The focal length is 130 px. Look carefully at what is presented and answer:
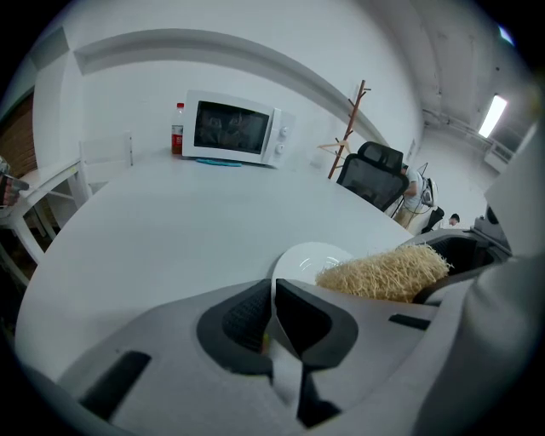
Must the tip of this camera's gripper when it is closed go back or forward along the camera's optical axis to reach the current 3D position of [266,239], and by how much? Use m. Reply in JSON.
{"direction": "forward", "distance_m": 0.062}

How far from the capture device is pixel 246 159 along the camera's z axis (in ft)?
1.627

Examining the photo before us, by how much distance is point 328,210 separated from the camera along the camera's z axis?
1.030 ft

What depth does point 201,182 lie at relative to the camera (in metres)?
0.271

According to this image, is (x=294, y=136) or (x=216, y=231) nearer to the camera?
(x=216, y=231)

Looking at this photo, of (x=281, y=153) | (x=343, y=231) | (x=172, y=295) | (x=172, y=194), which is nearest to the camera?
(x=172, y=295)

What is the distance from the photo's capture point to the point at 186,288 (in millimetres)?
92

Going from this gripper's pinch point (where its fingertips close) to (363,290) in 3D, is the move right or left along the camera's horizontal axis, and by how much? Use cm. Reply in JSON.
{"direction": "right", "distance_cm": 4.5}

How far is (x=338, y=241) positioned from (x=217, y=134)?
1.650 feet

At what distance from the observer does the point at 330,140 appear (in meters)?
1.101

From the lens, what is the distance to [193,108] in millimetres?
309

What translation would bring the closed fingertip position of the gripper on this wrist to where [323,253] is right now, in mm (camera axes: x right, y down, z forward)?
(57, -9, 44)

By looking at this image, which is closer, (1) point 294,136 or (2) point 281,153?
(2) point 281,153

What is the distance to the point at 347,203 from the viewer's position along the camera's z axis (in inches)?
16.77

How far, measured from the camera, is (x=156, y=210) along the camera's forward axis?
157 millimetres

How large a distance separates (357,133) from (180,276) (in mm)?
1817

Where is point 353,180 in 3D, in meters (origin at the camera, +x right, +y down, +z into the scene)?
(0.620, -0.284, 0.860)

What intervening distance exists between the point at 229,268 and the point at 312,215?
200 millimetres

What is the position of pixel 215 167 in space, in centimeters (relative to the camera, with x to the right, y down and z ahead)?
(-19.2, -17.3, 39.7)

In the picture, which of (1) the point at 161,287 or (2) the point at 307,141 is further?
(2) the point at 307,141

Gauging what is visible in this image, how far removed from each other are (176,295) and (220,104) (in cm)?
52.9

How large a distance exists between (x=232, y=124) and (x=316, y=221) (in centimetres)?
44.4

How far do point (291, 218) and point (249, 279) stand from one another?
0.473ft

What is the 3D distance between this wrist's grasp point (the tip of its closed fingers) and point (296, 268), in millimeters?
35

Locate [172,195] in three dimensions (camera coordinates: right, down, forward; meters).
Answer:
(-0.183, -0.042, 0.200)

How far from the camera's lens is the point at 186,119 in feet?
1.050

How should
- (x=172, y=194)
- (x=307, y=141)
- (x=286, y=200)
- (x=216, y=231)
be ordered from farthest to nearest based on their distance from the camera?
1. (x=307, y=141)
2. (x=286, y=200)
3. (x=172, y=194)
4. (x=216, y=231)
